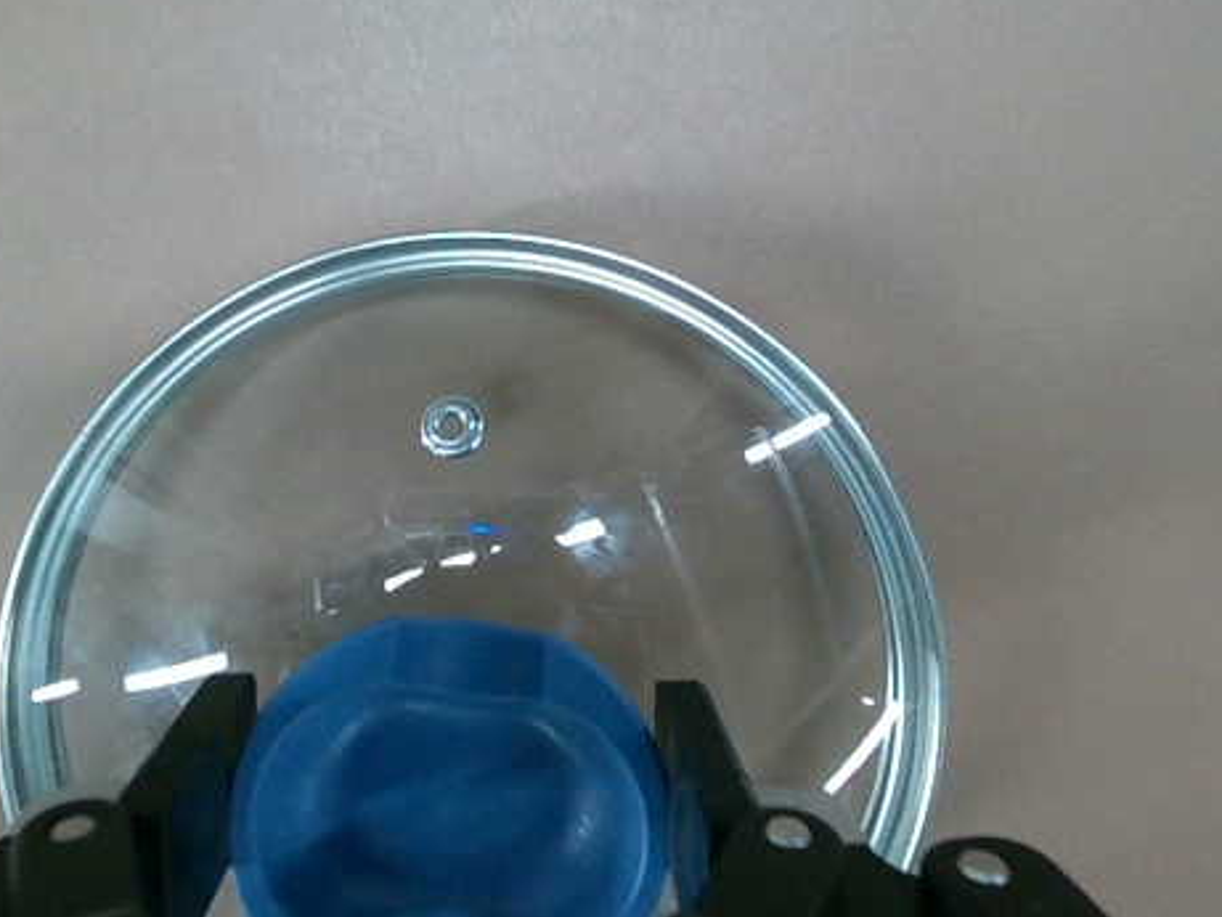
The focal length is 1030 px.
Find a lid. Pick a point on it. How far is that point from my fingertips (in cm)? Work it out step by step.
Where the fingertips would meet: at (455, 723), depth ≈ 16.4 cm
Lid: at (520, 430), depth ≈ 21.5 cm
Forward = object depth - fingertip depth = 21.5 - 16.4 = 5.1 cm
Right of the fingertips ≈ 1.1 cm
Down from the fingertips ≈ -4.2 cm
Straight-line distance = √(forward² + right² + down²) = √(5.1² + 1.1² + (-4.2)²) = 6.7 cm
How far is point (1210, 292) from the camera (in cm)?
21.9
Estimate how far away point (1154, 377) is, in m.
0.22
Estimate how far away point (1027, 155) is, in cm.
21.4
